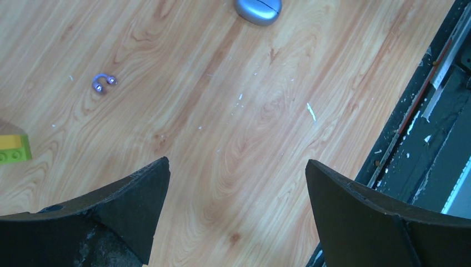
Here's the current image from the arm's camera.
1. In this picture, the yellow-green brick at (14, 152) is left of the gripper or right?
left
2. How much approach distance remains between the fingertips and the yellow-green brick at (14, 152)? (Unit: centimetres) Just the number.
8.2
